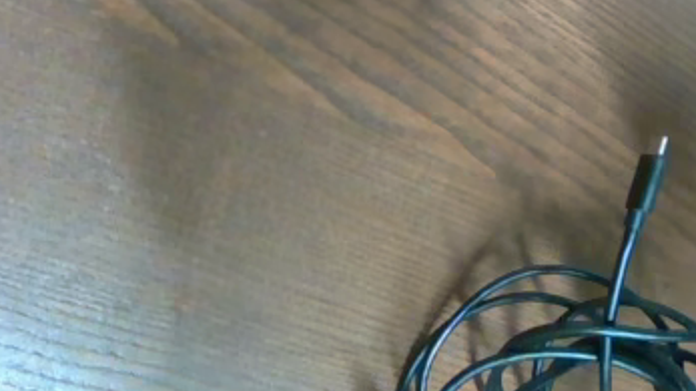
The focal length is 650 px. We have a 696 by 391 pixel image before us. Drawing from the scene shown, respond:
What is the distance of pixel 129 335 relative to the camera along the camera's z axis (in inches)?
10.69

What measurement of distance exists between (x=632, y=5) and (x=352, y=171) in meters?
0.198

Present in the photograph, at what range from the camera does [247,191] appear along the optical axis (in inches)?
11.39

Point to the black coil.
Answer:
(570, 381)

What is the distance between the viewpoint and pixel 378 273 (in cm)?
30.5

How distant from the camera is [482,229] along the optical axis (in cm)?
32.3

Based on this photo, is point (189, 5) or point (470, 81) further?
point (470, 81)

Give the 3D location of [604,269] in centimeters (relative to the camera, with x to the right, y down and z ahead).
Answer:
(14.2, 4.1, 34.5)

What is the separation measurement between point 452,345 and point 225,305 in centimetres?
11.0

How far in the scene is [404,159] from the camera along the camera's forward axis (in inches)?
12.29

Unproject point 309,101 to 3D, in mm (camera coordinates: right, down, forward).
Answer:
(-16, -42, 300)

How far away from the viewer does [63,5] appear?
0.272 meters

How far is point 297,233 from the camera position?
29.4 centimetres

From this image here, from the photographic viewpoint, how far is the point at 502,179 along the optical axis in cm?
32.8

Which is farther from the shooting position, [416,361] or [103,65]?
[416,361]

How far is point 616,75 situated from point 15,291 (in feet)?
1.016

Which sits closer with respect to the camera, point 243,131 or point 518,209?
point 243,131

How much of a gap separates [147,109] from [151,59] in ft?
0.068
